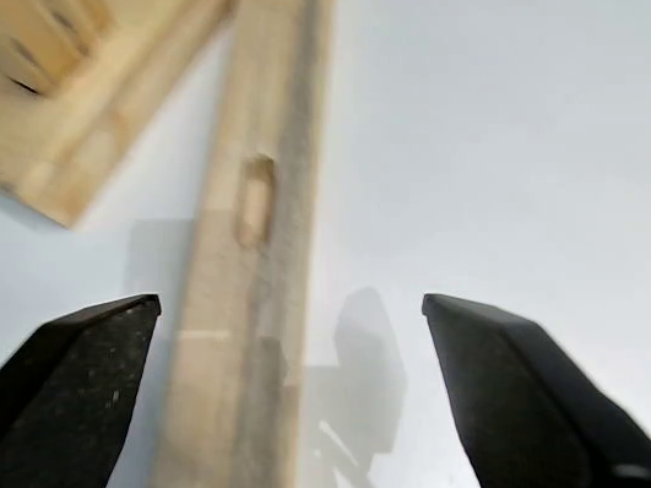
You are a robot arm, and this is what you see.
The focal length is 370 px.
What's the z-distance of the spot at (471, 421) from the camera (meters)?
0.077m
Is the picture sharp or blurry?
Somewhat blurry
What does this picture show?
Two dark gripper fingers are positioned on either side of a long wooden piece with a slot in it, lying on a white surface with another wooden part at the upper left.
